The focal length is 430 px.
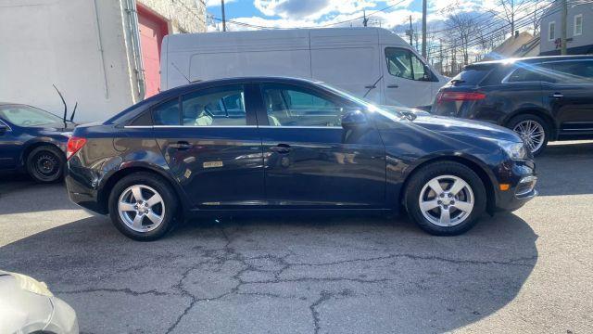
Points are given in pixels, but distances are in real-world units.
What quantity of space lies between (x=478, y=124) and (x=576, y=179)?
2.60 metres

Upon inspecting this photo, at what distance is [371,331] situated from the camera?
107 inches

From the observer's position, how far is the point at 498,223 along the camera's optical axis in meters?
4.43

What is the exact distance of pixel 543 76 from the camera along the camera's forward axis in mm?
7309

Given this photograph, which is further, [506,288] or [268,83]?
[268,83]

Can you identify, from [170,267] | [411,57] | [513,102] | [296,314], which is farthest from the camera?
[411,57]

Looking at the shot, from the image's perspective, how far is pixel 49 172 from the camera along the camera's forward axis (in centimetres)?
732

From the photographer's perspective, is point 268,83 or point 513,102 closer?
point 268,83

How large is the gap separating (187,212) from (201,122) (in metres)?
0.92

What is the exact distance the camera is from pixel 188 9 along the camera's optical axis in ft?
57.2

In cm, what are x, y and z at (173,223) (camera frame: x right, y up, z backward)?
(-126, -58, -445)

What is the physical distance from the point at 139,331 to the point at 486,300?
2.37 metres

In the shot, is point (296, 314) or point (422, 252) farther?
point (422, 252)

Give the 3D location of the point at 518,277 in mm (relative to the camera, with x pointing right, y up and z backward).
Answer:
(1689, -843, -3295)

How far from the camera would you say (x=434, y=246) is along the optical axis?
3945 millimetres

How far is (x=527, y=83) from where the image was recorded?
723 cm

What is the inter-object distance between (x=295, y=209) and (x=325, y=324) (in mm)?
1582

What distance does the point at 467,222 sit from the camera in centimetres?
411

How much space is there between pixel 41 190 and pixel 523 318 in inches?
276

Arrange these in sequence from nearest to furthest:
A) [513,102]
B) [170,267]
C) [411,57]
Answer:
[170,267]
[513,102]
[411,57]

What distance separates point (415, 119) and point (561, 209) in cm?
202

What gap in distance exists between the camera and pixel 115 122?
4.39 metres

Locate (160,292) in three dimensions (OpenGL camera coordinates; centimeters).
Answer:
(-104, -96, -333)
